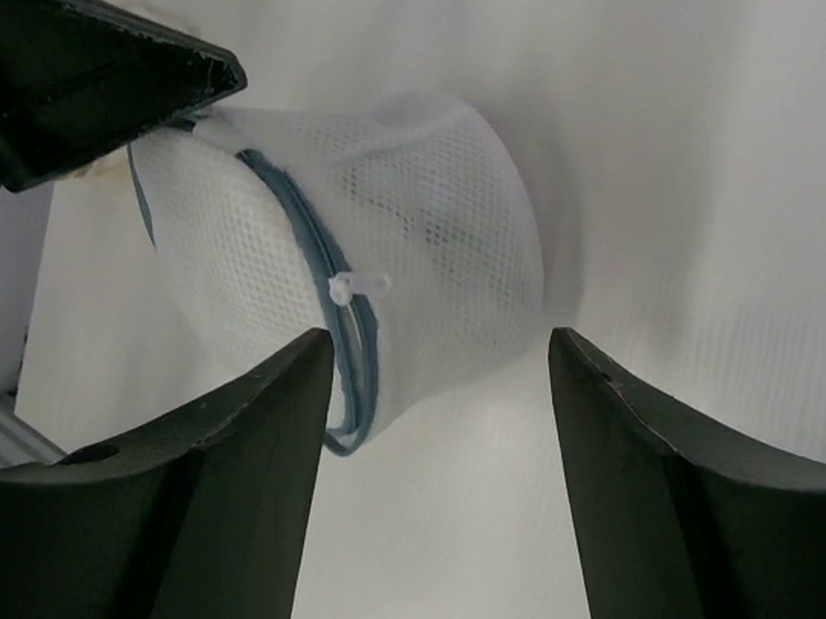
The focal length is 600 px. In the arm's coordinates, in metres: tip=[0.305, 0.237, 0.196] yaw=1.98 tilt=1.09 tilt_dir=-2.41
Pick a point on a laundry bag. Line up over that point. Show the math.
Laundry bag: at (379, 227)
Going straight down, the gripper lands at: (623, 340)
Error right in the picture: about -0.058 m
Error up in the picture: about 0.043 m
Picture right, in the arm's axes = (cos(yaw), sin(yaw)) = (cos(1.98), sin(1.98)) = (-0.398, 0.917)
Picture up, in the arm's axes = (-sin(yaw), cos(yaw)) = (-0.917, -0.398)
Move = error right * picture right + error up * picture up = -0.058 * (-0.398, 0.917) + 0.043 * (-0.917, -0.398) = (-0.016, -0.070) m
Target = tip + move = (0.305, 0.237) + (-0.016, -0.070) = (0.289, 0.167) m
Distance to move = sqrt((-0.016)^2 + (-0.070)^2) = 0.072 m
Lined up before moving (within 0.02 m)? 0.072 >= 0.02, so no
